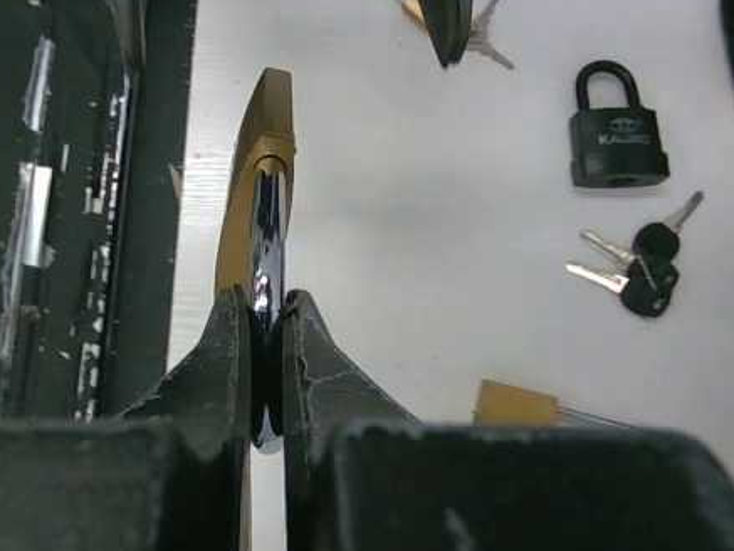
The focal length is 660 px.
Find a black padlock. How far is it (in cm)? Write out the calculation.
Pixel: (618, 153)
Edge pixels: (569, 126), (655, 122)
Span in pixels = sqrt((655 - 569)^2 + (126 - 122)^2) = 86 px
True span ≈ 5.3 cm
Depth = focal length * true span / span in pixels = 660 * 5.3 / 86 = 40.7 cm
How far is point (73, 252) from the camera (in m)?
0.444
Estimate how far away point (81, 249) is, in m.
0.444
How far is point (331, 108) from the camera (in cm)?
45.9
